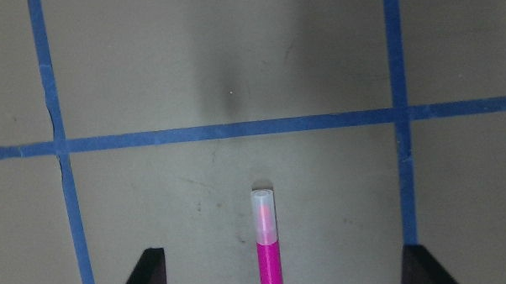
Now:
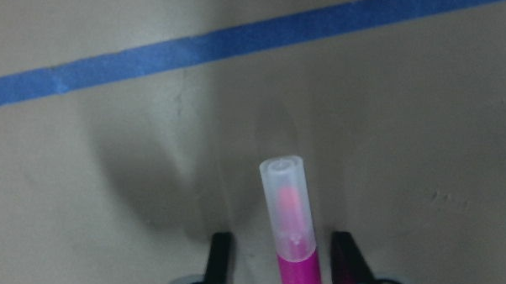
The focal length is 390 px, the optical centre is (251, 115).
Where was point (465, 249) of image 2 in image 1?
[329, 241]
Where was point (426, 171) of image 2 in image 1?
[311, 197]
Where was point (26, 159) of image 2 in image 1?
[126, 159]
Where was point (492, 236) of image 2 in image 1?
[343, 236]
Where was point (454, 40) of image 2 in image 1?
[328, 137]
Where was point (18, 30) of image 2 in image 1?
[136, 103]
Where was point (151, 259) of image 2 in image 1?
[173, 217]
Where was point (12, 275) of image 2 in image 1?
[106, 213]
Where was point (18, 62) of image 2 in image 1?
[133, 116]
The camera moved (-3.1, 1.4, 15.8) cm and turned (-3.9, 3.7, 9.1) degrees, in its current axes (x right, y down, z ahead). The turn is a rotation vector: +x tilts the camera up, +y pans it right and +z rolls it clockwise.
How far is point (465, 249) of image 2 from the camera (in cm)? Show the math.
Same point in image 1: (329, 241)
Lens distortion: small
Corrected for the turn = (329, 241) rotated by (3.9, -3.7, -9.1) degrees = (318, 200)
Shift in x = 318 − 465 = -147 px
Pixels from centre = 318 − 251 = 67 px
Depth = (focal length × move right − pixels from centre × move ahead) ÷ shift = (390 × (-3.1) − 67 × 15.8) ÷ (-147) = (-1209 − 1058.6) ÷ (-147) = -2267.6 ÷ (-147) = 15.4 cm
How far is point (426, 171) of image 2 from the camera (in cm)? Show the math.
Same point in image 1: (311, 197)
Lens distortion: small
Corrected for the turn = (311, 197) rotated by (3.9, -3.7, -9.1) degrees = (295, 161)
Shift in x = 295 − 426 = -131 px
Pixels from centre = 295 − 251 = 44 px
Depth = (focal length × move right − pixels from centre × move ahead) ÷ shift = (390 × (-3.1) − 44 × 15.8) ÷ (-131) = (-1209 − 695.2) ÷ (-131) = -1904.2 ÷ (-131) = 14.5 cm
